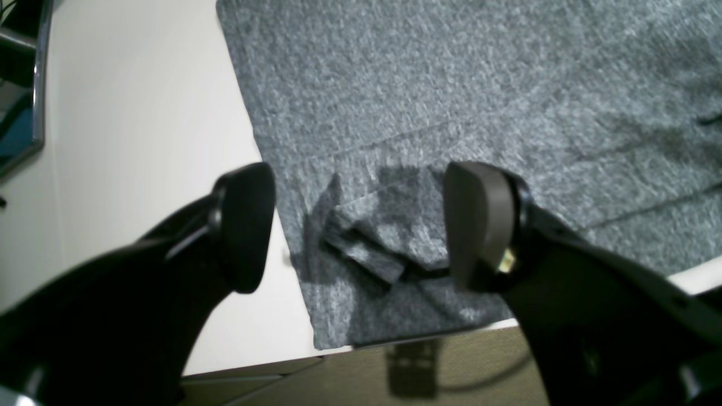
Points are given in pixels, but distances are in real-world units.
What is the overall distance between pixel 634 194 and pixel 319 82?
0.241 metres

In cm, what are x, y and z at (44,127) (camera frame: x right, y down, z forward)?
(-43.6, -10.7, 40.6)

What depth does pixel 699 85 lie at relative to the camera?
0.175 metres

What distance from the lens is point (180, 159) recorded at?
0.322 meters

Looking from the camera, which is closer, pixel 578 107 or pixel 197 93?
pixel 578 107

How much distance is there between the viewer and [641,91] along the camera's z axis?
185 mm

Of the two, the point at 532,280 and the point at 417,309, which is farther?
the point at 417,309

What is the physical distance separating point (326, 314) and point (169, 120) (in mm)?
266

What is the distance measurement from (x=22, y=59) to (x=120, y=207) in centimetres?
28.7

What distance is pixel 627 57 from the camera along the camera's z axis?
0.620 ft

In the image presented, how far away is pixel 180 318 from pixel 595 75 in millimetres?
251

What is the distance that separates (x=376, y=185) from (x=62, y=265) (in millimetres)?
432

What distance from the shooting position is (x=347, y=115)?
10.08 inches

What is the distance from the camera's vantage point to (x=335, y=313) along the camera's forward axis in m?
0.256

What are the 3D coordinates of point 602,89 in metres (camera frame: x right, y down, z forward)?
(0.150, -0.074, 0.192)

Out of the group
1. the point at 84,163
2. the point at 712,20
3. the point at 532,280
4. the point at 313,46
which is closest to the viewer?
the point at 532,280

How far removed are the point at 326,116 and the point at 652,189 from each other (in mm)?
231

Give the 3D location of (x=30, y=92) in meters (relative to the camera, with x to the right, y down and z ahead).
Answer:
(-0.457, -0.155, 0.406)

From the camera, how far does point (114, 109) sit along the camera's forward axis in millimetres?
360

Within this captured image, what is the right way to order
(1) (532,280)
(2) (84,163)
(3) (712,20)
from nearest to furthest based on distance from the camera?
1. (1) (532,280)
2. (3) (712,20)
3. (2) (84,163)

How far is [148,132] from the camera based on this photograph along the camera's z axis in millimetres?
339

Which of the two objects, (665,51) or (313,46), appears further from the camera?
(313,46)

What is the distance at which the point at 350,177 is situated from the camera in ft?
0.834
